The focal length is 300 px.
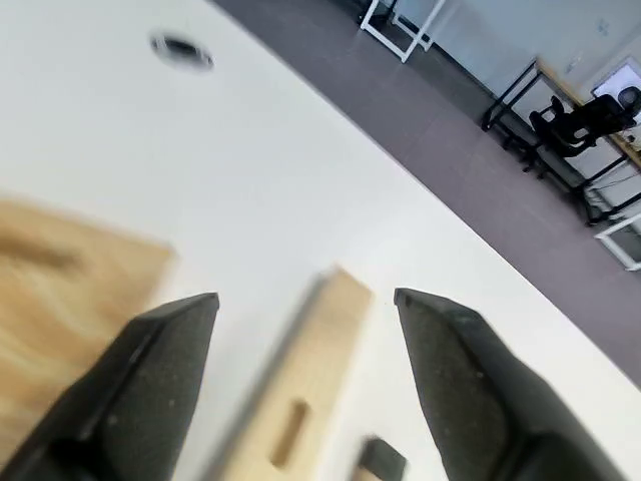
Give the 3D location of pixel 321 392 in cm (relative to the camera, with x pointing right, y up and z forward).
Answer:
(0.2, -6.0, 14.2)

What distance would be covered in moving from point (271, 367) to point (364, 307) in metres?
0.064

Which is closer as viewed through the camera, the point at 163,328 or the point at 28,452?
the point at 28,452

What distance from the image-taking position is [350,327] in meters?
0.169

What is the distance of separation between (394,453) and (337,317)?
0.250 feet

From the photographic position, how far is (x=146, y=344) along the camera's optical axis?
63 mm

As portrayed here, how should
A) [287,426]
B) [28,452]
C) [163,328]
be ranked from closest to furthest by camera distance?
[28,452] < [163,328] < [287,426]

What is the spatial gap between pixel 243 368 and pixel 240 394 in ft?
0.039

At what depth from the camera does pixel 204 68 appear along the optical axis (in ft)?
0.805

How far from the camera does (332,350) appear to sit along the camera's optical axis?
15.5 centimetres

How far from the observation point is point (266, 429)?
0.411 ft

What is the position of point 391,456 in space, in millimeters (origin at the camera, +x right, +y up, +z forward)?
(39, -100, 158)

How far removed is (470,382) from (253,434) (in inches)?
3.76

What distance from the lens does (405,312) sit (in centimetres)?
9.5

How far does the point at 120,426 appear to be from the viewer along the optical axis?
54 mm

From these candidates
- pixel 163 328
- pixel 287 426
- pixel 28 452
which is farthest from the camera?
pixel 287 426

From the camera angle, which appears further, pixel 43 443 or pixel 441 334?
pixel 441 334

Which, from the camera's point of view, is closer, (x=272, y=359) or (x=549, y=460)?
(x=549, y=460)

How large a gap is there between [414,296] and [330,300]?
82 mm

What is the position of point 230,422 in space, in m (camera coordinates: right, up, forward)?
(-0.038, -0.070, 0.134)

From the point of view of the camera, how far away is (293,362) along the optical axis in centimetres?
14.3

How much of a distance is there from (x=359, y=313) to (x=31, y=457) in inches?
5.87

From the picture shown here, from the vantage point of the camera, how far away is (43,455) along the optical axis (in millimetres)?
45
